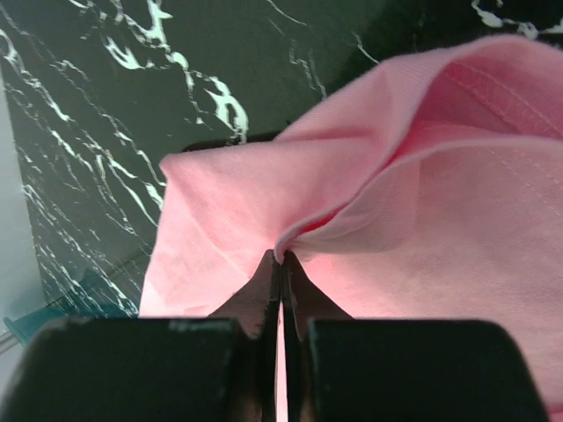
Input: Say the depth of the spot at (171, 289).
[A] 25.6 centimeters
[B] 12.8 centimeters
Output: A
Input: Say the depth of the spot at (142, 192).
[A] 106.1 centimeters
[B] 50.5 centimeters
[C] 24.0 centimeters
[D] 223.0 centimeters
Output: C
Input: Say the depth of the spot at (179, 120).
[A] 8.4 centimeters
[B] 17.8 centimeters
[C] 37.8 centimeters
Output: B
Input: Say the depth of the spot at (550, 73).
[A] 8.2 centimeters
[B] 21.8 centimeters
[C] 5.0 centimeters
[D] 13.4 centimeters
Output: A
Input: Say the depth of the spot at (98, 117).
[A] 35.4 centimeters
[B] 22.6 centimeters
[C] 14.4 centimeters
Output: B
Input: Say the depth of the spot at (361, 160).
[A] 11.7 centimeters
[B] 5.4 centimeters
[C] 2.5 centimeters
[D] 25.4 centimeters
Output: A
